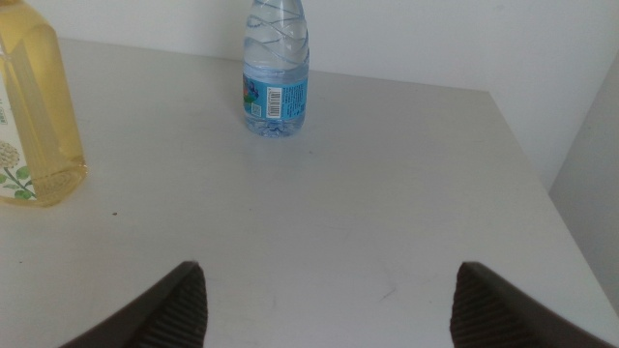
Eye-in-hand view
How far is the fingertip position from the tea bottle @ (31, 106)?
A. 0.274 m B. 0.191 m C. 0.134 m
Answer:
A
